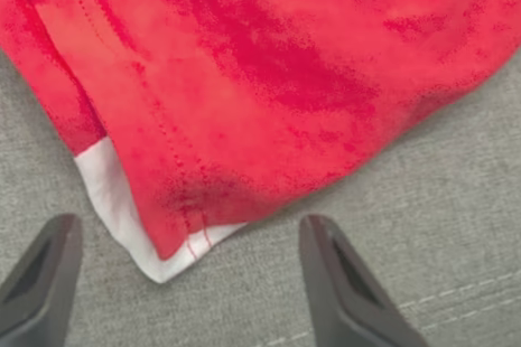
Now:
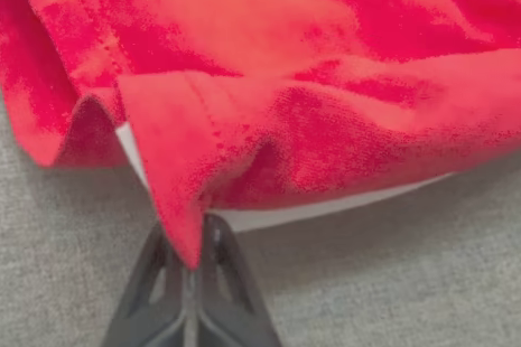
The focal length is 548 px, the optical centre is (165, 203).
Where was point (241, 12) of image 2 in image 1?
out of view
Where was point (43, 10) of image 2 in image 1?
out of view
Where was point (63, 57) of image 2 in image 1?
out of view
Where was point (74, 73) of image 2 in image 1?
out of view
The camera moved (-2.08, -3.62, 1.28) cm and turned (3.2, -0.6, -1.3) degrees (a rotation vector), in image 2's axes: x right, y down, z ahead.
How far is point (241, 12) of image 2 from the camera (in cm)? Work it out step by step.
Match in image 1: out of view, so can't triangulate
Depth ~ 15.2 cm
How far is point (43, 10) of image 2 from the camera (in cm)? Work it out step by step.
Match in image 1: out of view, so can't triangulate
Depth ~ 14.3 cm
